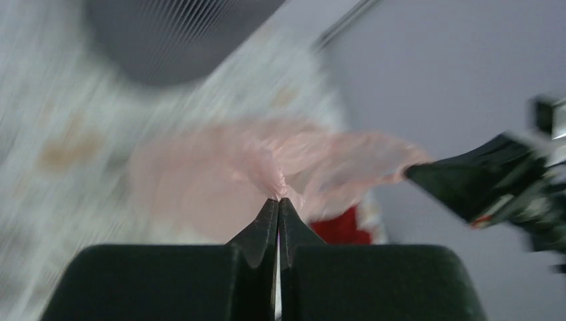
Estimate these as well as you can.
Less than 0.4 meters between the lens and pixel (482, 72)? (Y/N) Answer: N
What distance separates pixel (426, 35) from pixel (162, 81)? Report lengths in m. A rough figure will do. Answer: 0.69
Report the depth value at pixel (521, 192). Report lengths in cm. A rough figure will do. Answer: 29
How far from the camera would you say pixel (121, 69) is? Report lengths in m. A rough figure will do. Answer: 0.47
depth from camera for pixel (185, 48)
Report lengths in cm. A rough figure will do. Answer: 42
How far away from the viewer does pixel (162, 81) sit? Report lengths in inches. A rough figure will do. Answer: 19
